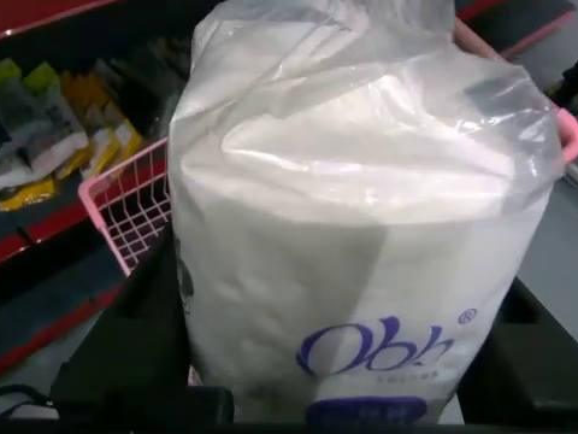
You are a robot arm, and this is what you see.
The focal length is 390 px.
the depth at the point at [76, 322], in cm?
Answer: About 105.2cm
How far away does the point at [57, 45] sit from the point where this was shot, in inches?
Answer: About 32.4in
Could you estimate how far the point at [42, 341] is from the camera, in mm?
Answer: About 1023mm
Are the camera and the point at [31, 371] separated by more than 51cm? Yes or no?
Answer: Yes
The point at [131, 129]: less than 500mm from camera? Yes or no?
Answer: No
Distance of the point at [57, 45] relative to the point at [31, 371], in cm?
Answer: About 81.5cm
